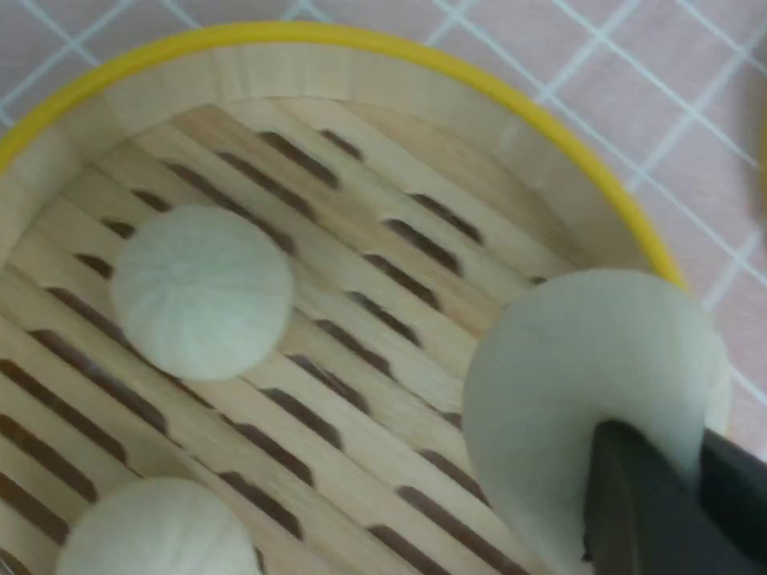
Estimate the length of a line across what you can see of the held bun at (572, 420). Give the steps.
Real span: about 4.4 cm
Opposite edges: (484, 492), (704, 313)
Apparent span = sqrt((704 - 484)^2 + (492 - 313)^2) = 284 px
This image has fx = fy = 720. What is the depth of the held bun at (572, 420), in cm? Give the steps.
Depth = focal length * real span / apparent span = 720 * 4.4 / 284 = 11.2 cm
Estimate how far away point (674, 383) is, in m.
0.099
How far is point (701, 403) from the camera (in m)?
0.099
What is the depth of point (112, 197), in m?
0.238
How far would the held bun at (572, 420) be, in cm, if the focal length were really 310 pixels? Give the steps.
Depth = focal length * real span / apparent span = 310 * 4.4 / 284 = 4.8 cm
